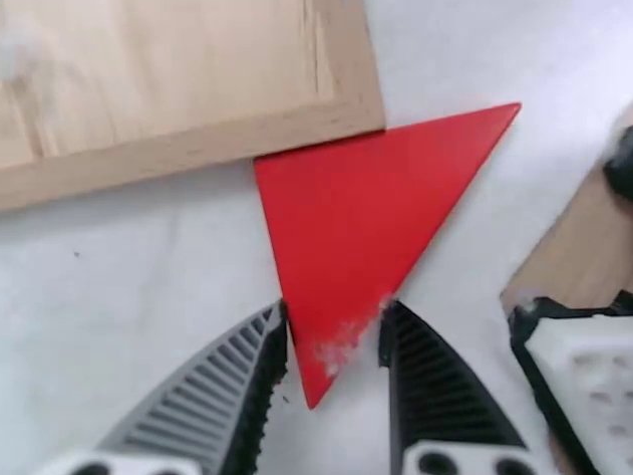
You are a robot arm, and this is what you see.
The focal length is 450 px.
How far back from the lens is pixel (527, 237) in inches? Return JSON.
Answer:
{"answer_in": 5.3}
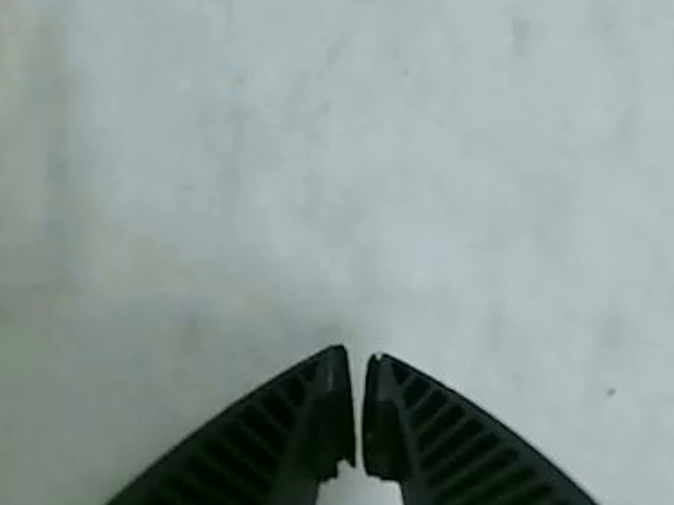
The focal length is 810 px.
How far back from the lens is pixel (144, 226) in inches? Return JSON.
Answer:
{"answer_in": 6.5}
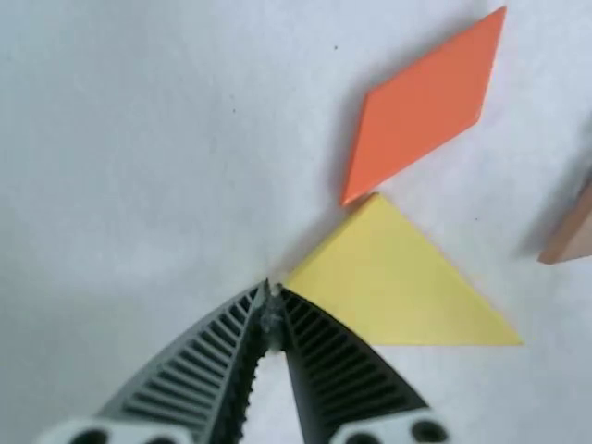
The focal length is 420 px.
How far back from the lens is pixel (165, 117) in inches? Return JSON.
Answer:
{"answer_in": 5.3}
